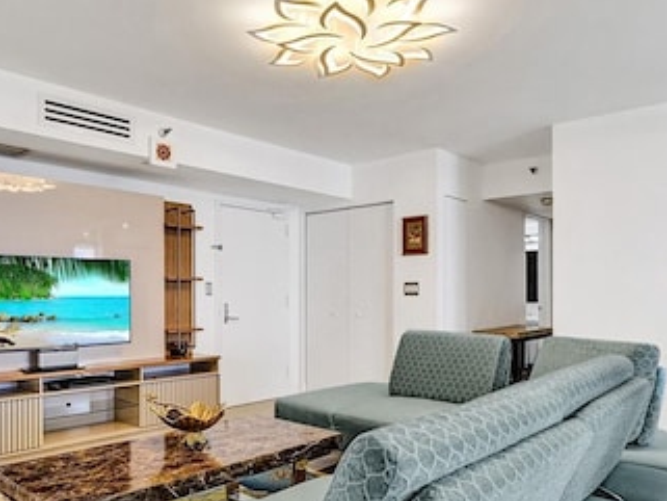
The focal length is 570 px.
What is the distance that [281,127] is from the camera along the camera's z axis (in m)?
4.80

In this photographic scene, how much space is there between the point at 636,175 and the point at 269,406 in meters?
3.91

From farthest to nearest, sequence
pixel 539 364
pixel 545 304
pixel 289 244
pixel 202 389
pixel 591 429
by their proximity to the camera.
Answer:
1. pixel 545 304
2. pixel 289 244
3. pixel 202 389
4. pixel 539 364
5. pixel 591 429

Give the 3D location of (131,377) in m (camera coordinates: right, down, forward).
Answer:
(-1.62, 1.03, 4.50)

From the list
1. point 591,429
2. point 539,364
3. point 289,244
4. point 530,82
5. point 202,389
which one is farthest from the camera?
point 289,244

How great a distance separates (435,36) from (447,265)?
2886 millimetres

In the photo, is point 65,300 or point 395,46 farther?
point 65,300

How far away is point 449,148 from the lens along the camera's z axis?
18.1 feet

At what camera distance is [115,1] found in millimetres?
2785

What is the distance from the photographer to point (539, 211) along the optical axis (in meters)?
7.09

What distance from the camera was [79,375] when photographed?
403 cm

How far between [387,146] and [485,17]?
2.44 meters

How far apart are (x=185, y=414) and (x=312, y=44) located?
194cm

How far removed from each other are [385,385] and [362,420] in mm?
921

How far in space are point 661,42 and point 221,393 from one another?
4.47 m

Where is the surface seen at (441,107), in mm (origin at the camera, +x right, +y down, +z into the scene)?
(791, -1038, 4333)

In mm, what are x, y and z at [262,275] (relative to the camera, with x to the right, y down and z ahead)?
(-773, 290, 6220)

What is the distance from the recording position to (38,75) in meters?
3.62

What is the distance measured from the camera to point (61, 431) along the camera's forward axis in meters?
4.23

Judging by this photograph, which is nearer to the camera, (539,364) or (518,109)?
(539,364)

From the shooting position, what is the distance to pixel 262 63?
11.5ft

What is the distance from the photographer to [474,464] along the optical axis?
3.58ft
